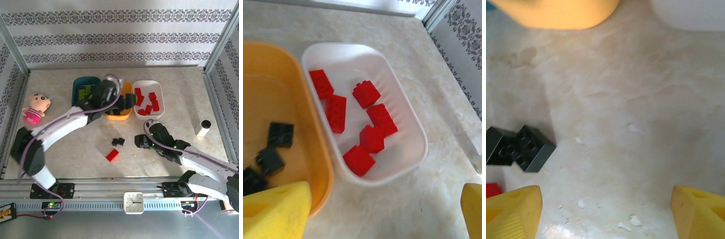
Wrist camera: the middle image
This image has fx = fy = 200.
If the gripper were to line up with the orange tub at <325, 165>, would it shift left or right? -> left
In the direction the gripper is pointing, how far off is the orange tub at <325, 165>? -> ~0.126m
